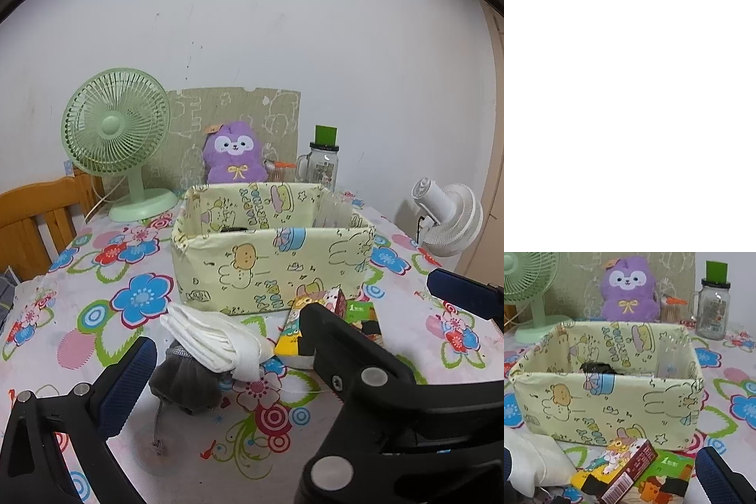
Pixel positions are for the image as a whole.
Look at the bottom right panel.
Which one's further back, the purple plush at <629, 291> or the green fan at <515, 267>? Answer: purple plush
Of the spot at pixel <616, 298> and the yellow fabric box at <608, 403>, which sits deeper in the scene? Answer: spot at pixel <616, 298>
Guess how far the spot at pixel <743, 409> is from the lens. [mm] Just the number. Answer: 312
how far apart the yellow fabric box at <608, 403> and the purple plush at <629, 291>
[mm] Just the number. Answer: 378
